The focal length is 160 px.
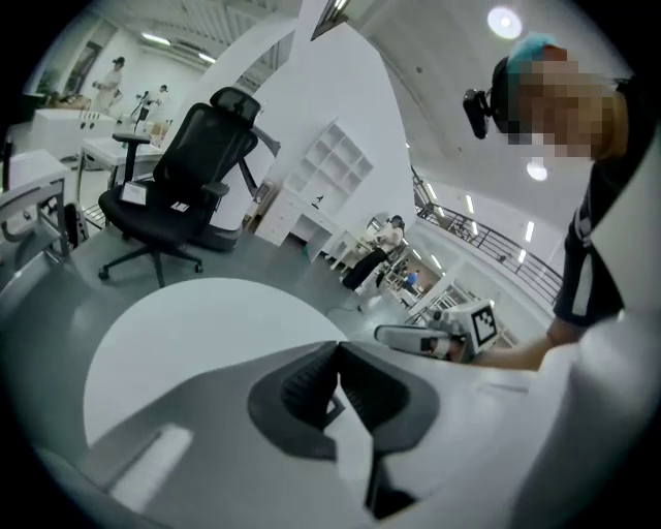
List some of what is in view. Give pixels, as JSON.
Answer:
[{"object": "table", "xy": [185, 332]}]

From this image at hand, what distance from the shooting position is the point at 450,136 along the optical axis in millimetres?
3770

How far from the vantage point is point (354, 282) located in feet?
8.454

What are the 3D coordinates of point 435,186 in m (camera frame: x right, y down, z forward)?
(5.160, -3.881, 6.712)

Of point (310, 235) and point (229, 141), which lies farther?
point (310, 235)

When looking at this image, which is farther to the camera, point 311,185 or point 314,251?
point 314,251

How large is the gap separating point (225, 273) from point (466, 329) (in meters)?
1.415

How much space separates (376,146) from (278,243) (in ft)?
7.525

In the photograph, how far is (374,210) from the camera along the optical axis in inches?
115.55

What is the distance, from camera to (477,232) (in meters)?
4.162

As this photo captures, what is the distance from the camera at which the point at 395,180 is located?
271.5 centimetres

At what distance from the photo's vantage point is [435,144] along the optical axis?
4603 mm

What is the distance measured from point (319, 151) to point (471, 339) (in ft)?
8.241

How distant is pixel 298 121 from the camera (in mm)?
1758

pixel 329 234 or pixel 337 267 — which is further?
pixel 337 267

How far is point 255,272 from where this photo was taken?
1.391 meters

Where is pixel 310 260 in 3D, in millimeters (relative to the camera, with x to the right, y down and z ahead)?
(-407, -15, 2546)

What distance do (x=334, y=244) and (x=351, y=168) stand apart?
4.764ft
